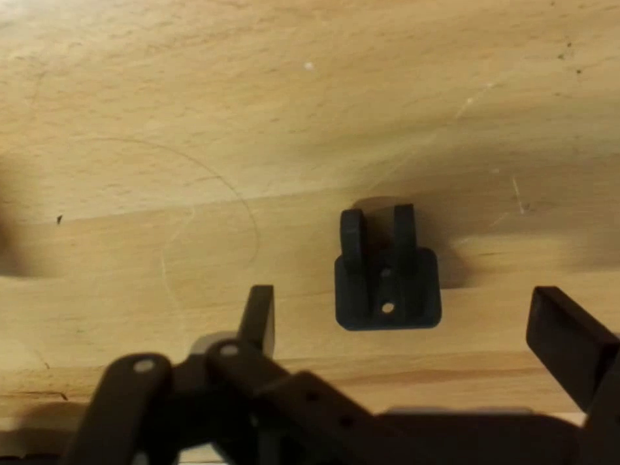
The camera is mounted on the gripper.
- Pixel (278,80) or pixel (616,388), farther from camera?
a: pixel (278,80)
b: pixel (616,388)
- a
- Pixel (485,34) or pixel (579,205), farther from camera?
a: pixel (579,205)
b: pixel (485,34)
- a
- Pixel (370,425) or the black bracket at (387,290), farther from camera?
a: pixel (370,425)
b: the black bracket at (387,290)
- b
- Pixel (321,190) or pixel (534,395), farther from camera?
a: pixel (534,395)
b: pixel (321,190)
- a
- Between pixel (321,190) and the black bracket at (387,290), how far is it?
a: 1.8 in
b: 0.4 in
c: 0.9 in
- a
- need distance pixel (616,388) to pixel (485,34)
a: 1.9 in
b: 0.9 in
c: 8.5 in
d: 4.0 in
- d
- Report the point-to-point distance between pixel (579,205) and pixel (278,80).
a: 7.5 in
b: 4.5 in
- b
